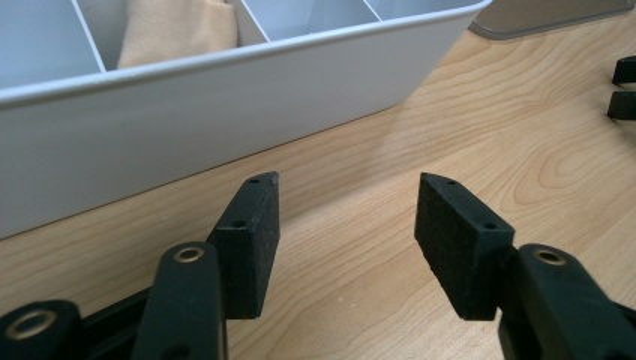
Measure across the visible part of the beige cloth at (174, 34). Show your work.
Physical span ≈ 4.5 cm
Opposite edges: (126, 34), (236, 34)
Span in pixels = 236 - 126 = 110 px
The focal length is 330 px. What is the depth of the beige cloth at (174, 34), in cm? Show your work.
Distance from the camera = focal length · physical span / span in pixels = 330 · 4.5 / 110 = 13.5 cm
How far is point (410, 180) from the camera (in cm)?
19.2
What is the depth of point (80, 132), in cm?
9.3
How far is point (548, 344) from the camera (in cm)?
5.1
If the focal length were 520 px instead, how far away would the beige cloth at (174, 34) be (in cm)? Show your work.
Distance from the camera = focal length · physical span / span in pixels = 520 · 4.5 / 110 = 21.3 cm
